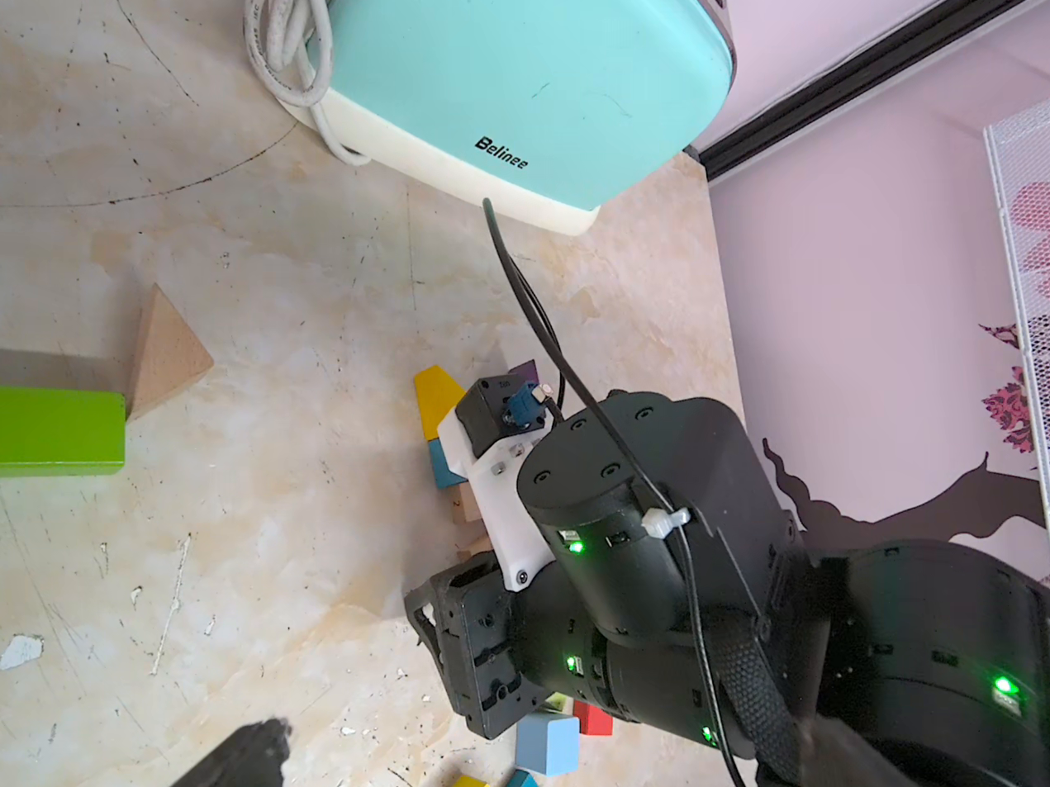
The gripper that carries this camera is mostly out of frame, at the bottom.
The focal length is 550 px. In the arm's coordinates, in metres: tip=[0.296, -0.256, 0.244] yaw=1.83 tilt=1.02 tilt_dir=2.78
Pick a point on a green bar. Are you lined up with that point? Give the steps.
Green bar: pixel (13, 429)
Spot straight below the gripper: (188, 675)
Error right in the image: about -0.079 m
Error up in the image: about 0.086 m
Image right, in the arm's axes = (cos(yaw), sin(yaw)) = (cos(1.83), sin(1.83)) = (-0.256, 0.967)
Image up, in the arm's axes = (-sin(yaw), cos(yaw)) = (-0.967, -0.256)
Move = error right * image right + error up * image up = -0.079 * (-0.256, 0.967) + 0.086 * (-0.967, -0.256) = (-0.063, -0.098) m
New position = tip + move = (0.296, -0.256) + (-0.063, -0.098) = (0.233, -0.354) m
Length of the move = sqrt((-0.063)^2 + (-0.098)^2) = 0.117 m
Lined up (within 0.02 m)? 0.117 >= 0.02, so no
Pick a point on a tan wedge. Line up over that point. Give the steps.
Tan wedge: pixel (168, 362)
Spot straight below the gripper: (188, 675)
Error right in the image: about -0.035 m
Error up in the image: about 0.125 m
Image right, in the arm's axes = (cos(yaw), sin(yaw)) = (cos(1.83), sin(1.83)) = (-0.256, 0.967)
Image up, in the arm's axes = (-sin(yaw), cos(yaw)) = (-0.967, -0.256)
Move = error right * image right + error up * image up = -0.035 * (-0.256, 0.967) + 0.125 * (-0.967, -0.256) = (-0.112, -0.066) m
New position = tip + move = (0.296, -0.256) + (-0.112, -0.066) = (0.184, -0.322) m
Length of the move = sqrt((-0.112)^2 + (-0.066)^2) = 0.130 m
Already lined up (within 0.02 m)? 0.130 >= 0.02, so no
